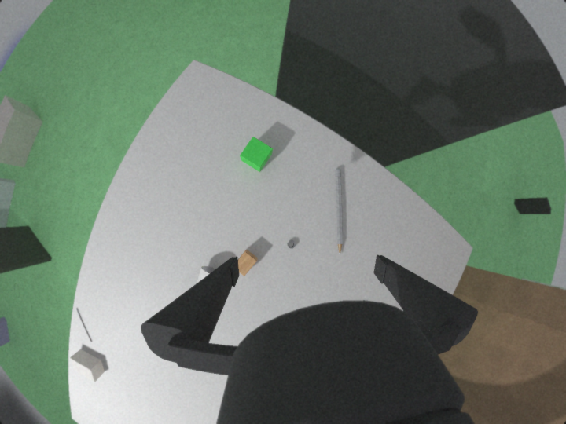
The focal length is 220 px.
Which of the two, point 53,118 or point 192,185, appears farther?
point 53,118

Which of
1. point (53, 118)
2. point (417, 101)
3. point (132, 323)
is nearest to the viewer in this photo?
point (132, 323)

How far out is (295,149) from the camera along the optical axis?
28.0 cm

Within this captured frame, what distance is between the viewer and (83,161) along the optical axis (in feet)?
2.91

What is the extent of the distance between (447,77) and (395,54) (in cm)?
14.0

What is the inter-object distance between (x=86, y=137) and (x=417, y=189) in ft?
6.51

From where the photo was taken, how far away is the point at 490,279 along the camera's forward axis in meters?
0.36

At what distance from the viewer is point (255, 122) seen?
0.28 metres

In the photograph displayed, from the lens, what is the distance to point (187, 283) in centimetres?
26.6

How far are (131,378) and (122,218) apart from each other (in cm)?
30.1

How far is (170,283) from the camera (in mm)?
264

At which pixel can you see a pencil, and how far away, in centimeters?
(339,209), 27.9 centimeters

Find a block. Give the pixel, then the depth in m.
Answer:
(246,261), 0.255 m

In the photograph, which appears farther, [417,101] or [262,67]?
[262,67]

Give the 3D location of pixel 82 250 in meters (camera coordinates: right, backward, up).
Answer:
(-1.168, -0.887, -0.227)

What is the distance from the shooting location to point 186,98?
265 millimetres

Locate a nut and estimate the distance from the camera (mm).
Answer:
[289,242], 275 mm

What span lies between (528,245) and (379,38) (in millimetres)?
2714

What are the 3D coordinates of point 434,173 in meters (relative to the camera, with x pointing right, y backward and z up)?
(0.915, -1.093, 0.235)

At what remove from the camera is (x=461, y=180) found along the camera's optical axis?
1121 millimetres
